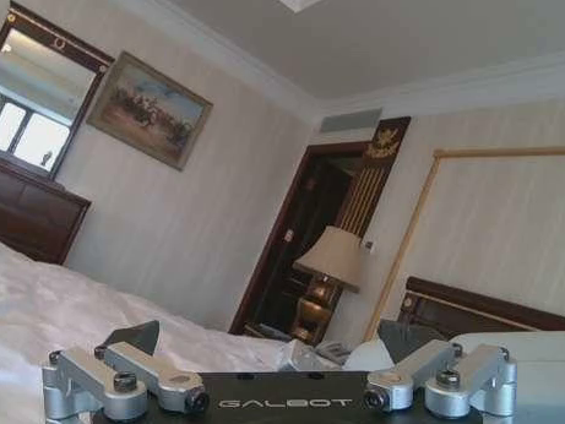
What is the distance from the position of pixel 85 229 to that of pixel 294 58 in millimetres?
2039

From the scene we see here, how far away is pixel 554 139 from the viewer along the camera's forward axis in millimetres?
2441

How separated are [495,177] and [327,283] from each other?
3.667ft

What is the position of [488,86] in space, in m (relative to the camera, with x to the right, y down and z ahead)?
(1.193, -0.731, 2.916)

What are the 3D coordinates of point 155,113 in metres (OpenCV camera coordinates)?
(-0.973, -0.750, 3.631)

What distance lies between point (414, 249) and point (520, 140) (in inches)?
31.15

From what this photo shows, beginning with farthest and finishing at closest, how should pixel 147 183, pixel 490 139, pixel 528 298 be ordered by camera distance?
pixel 147 183
pixel 490 139
pixel 528 298

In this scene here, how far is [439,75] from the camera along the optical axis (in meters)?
3.209

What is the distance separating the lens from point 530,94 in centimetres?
266.4

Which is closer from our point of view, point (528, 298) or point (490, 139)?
point (528, 298)

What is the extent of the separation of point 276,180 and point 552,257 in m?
2.404

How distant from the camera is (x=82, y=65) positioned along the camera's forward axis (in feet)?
10.948

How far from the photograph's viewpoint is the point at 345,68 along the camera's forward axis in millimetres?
3585

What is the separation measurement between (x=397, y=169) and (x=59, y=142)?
2337 millimetres

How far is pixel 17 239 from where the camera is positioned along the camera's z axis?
2.820 m

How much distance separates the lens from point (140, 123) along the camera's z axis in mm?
3583

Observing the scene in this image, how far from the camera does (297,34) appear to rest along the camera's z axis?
132.89 inches

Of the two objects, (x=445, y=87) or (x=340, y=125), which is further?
(x=340, y=125)

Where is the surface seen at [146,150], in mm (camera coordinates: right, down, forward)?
(-1036, -469, 3618)

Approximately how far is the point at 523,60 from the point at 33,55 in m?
3.044

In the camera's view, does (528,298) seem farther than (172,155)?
No

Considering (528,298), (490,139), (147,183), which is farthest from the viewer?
(147,183)

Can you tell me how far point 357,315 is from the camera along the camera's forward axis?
2.984m
